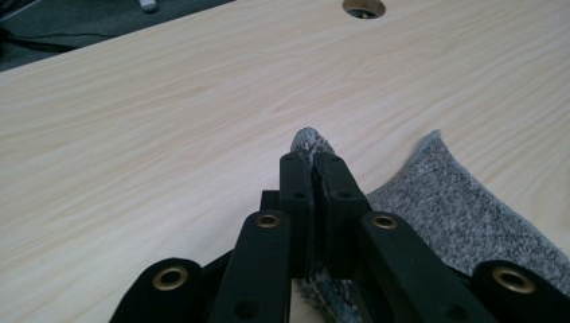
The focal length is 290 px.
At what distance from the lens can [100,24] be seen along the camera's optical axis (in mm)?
1318

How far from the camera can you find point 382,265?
0.201 feet

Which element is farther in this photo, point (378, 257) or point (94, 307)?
point (94, 307)

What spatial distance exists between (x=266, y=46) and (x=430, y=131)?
0.572 ft

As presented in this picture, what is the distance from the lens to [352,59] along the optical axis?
28.4 centimetres

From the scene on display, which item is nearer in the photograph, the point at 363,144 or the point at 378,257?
the point at 378,257

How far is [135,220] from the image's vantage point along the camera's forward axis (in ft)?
0.641

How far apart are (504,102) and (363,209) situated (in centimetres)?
25.7

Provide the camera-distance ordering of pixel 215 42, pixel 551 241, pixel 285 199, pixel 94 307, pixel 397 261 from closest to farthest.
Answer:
pixel 397 261
pixel 285 199
pixel 94 307
pixel 551 241
pixel 215 42

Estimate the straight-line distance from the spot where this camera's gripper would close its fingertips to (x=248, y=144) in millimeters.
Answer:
124

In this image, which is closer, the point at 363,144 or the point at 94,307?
the point at 94,307

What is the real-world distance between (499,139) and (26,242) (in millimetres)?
353

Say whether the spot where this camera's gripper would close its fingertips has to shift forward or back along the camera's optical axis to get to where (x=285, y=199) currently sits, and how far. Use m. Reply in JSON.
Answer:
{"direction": "back", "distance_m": 0.031}

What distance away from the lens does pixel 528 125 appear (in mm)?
243

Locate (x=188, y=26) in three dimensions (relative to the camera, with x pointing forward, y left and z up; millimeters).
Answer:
(310, 101, 144)

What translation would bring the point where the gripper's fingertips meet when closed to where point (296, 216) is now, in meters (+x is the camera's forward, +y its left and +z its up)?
(-0.031, 0.007, -0.009)

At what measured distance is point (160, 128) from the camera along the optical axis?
0.236 m

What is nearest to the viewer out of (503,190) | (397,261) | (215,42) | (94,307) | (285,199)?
(397,261)

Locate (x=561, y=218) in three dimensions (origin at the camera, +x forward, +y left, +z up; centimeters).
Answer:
(20.0, -19.2, -4.0)

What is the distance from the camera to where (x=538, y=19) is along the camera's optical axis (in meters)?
0.326

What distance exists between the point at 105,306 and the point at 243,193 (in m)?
0.105

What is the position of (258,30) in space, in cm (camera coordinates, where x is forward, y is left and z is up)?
(30.7, 2.6, 13.8)

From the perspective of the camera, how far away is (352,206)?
0.262 ft

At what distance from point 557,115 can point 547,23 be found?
0.476ft

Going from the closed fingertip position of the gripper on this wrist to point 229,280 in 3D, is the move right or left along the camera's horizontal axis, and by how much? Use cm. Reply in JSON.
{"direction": "left", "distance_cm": 2.1}

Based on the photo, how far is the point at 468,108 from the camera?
253mm

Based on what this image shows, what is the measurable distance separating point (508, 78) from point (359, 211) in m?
0.288
